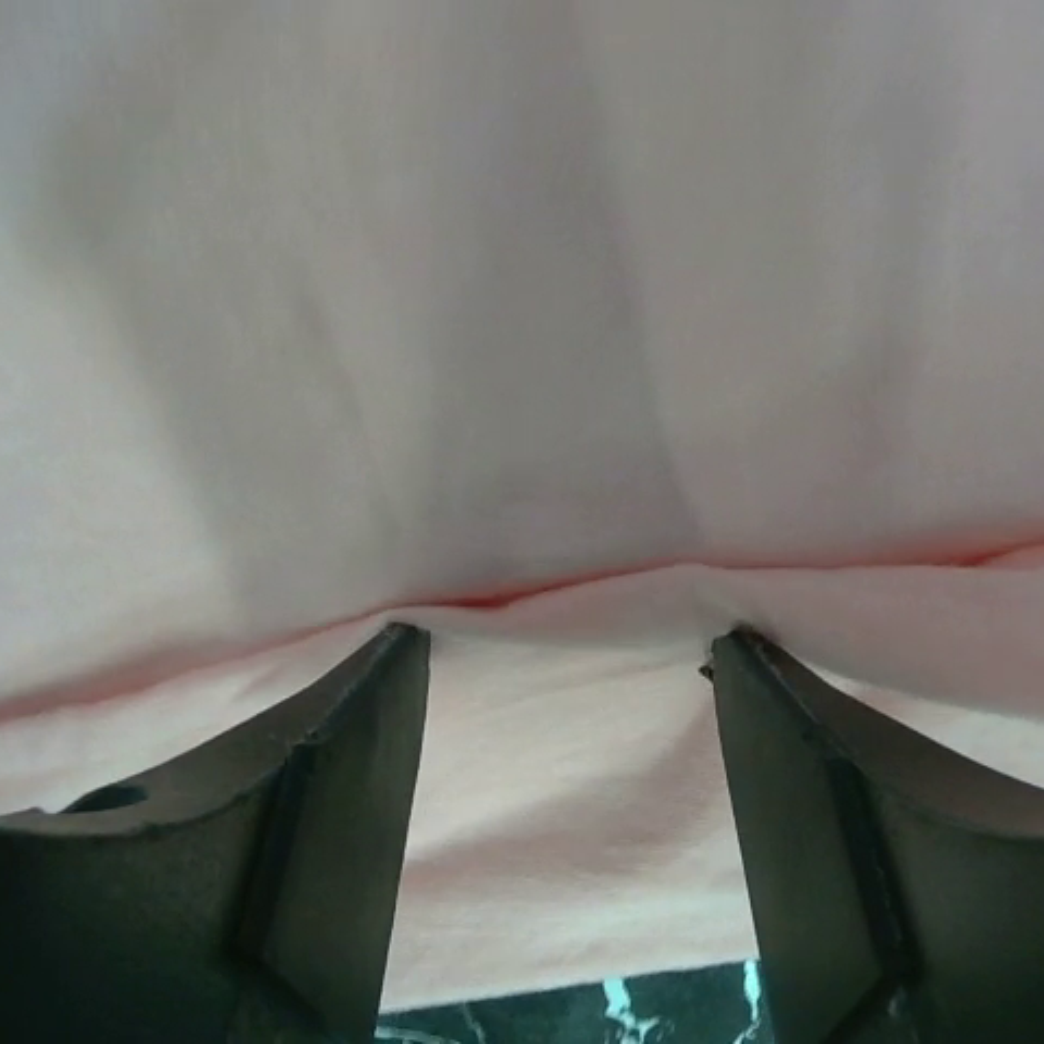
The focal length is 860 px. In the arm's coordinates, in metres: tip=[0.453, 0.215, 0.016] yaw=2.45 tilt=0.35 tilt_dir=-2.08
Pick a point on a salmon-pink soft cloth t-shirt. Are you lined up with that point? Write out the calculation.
Salmon-pink soft cloth t-shirt: pixel (577, 338)
Where the gripper would land: (568, 640)
Offset right in the picture ≈ 0.002 m
Offset up in the picture ≈ 0.054 m
Picture right, in the arm's axes = (cos(yaw), sin(yaw)) = (cos(2.45), sin(2.45)) = (-0.770, 0.638)
Picture up, in the arm's axes = (-sin(yaw), cos(yaw)) = (-0.638, -0.770)
Move = offset right · picture right + offset up · picture up = 0.002 · (-0.770, 0.638) + 0.054 · (-0.638, -0.770) = (-0.036, -0.040) m
Target = tip + move = (0.453, 0.215) + (-0.036, -0.040) = (0.417, 0.175) m
Distance to move = √((-0.036)² + (-0.040)²) = 0.054 m
Lined up (within 0.02 m)? 0.054 ≥ 0.02, so no
